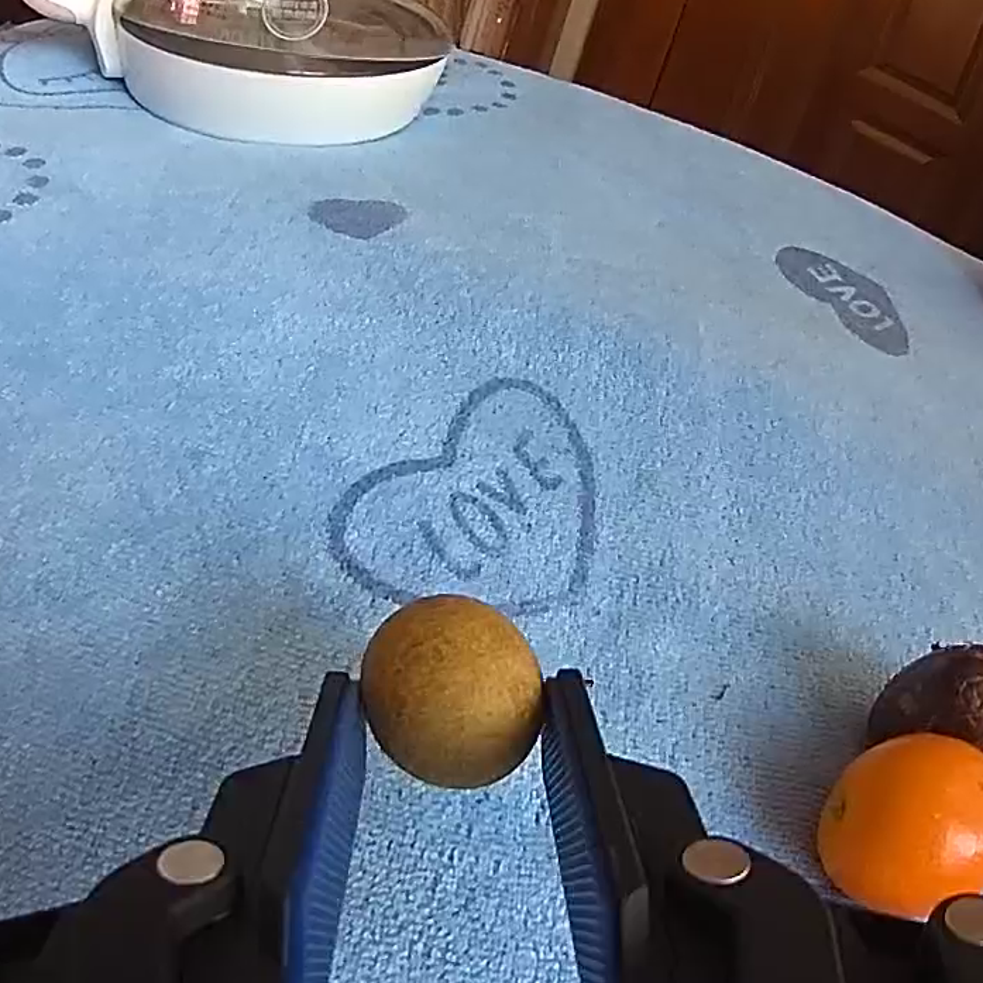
Q: Splitting the picture with one vertical line so the round brownish-green fruit at (x=452, y=688) and the dark fruit at (x=959, y=698) land on different sides, which side gets the round brownish-green fruit at (x=452, y=688): right or left?
A: left
Q: If a scanner read the photo column by column starting from the left, which would it reach first: the round brownish-green fruit at (x=452, y=688) or the dark fruit at (x=959, y=698)?
A: the round brownish-green fruit
